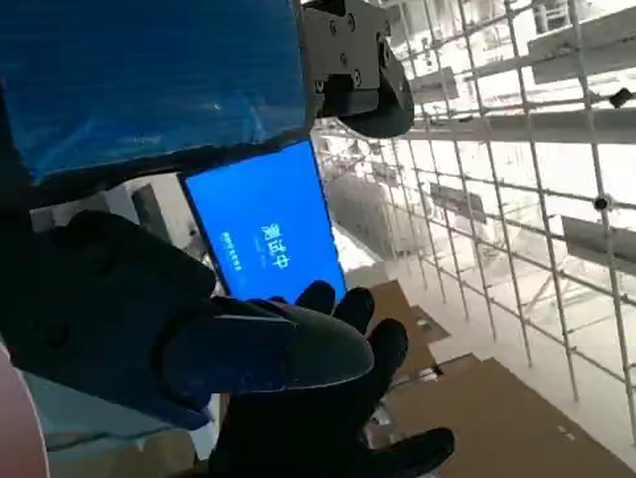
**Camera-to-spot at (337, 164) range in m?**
From the lens, the spot at (337, 164) is about 6.46 m away.

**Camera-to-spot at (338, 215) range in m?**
From the lens, the spot at (338, 215) is about 6.78 m away.

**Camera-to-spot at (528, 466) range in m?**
From the lens, the spot at (528, 466) is about 3.01 m away.

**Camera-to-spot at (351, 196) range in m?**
From the lens, the spot at (351, 196) is about 6.54 m away.

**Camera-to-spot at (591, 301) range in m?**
From the lens, the spot at (591, 301) is about 3.69 m away.

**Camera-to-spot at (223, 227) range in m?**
From the lens, the spot at (223, 227) is about 1.36 m away.

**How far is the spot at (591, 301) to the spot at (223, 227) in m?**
The spot at (591, 301) and the spot at (223, 227) are 3.23 m apart.

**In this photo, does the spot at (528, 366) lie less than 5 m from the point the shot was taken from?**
yep

